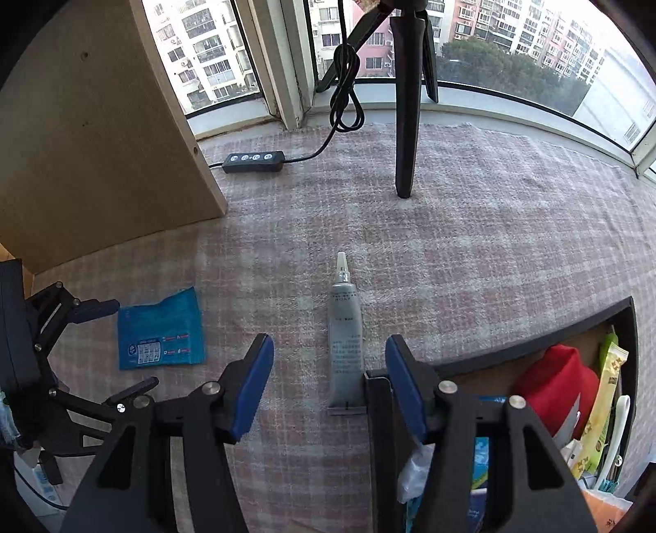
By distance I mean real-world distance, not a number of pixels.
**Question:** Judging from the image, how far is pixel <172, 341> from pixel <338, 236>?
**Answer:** That's roughly 6.8 inches.

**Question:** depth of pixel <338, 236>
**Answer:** Roughly 8.1 inches.

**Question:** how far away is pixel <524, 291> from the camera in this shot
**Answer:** About 7.0 inches.

